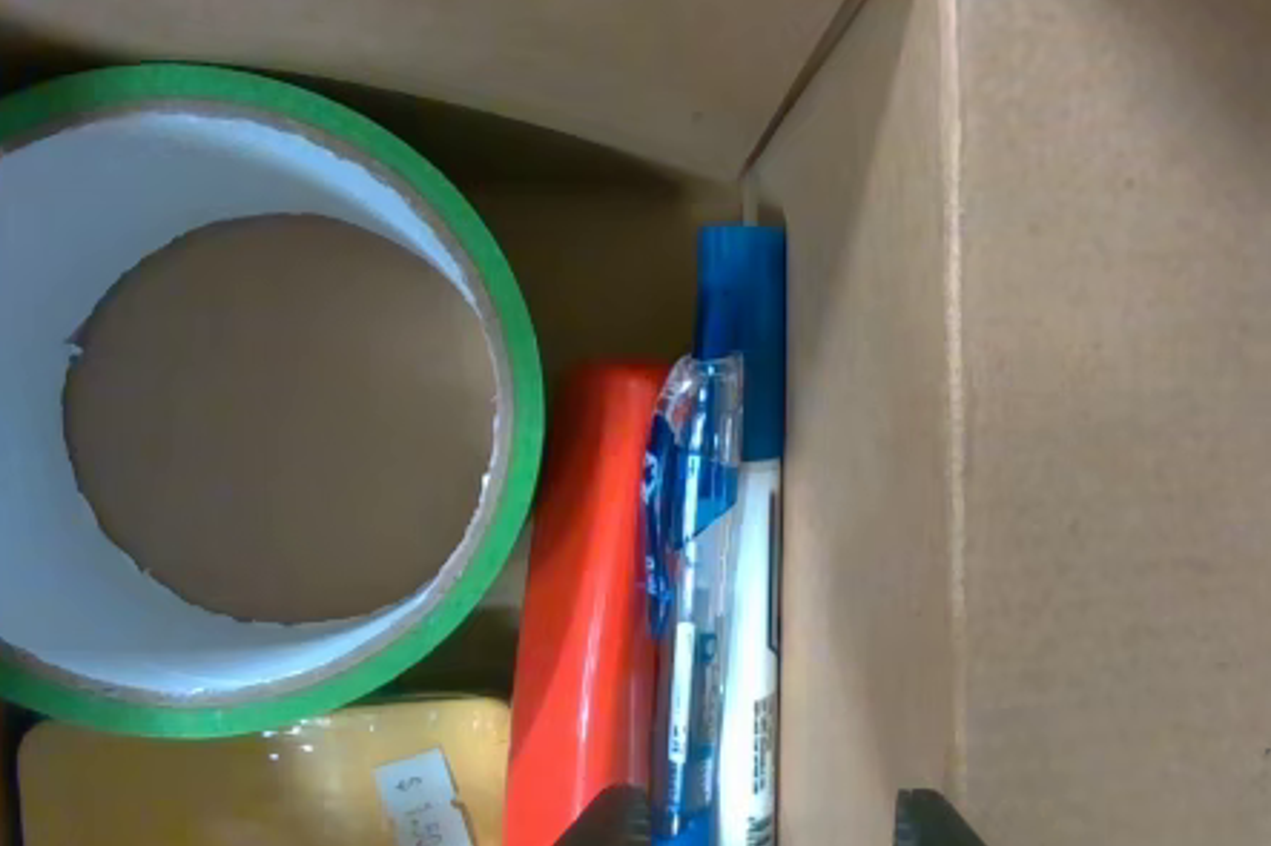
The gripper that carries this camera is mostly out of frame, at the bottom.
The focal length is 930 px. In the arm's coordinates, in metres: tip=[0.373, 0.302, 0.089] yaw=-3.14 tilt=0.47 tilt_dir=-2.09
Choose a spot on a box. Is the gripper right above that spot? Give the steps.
Box: at (1246, 531)
Spot straight below the gripper: (681, 686)
Gap right in the picture ≈ 0.053 m
Gap up in the picture ≈ 0.030 m
Picture right, in the arm's axes = (cos(yaw), sin(yaw)) = (cos(-3.14), sin(-3.14)) = (-1.000, -0.002)
Picture up, in the arm's axes = (-sin(yaw), cos(yaw)) = (0.002, -1.000)
Move = gap right × picture right + gap up × picture up = 0.053 × (-1.000, -0.002) + 0.030 × (0.002, -1.000) = (-0.053, -0.030) m
Goal = tip + move = (0.373, 0.302) + (-0.053, -0.030) = (0.320, 0.272) m
Length of the move = √((-0.053)² + (-0.030)²) = 0.061 m
Lined up (within 0.02 m)? 0.061 ≥ 0.02, so no
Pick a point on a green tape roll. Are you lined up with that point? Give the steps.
Green tape roll: at (205, 116)
Spot straight below the gripper: (681, 686)
Gap right in the picture ≈ -0.068 m
Gap up in the picture ≈ 0.084 m
Picture right, in the arm's axes = (cos(yaw), sin(yaw)) = (cos(-3.14), sin(-3.14)) = (-1.000, -0.002)
Picture up, in the arm's axes = (-sin(yaw), cos(yaw)) = (0.002, -1.000)
Move = gap right × picture right + gap up × picture up = -0.068 × (-1.000, -0.002) + 0.084 × (0.002, -1.000) = (0.068, -0.084) m
Goal = tip + move = (0.373, 0.302) + (0.068, -0.084) = (0.441, 0.218) m
Length of the move = √(0.068² + (-0.084)²) = 0.108 m
Lined up (within 0.02 m)? 0.108 ≥ 0.02, so no
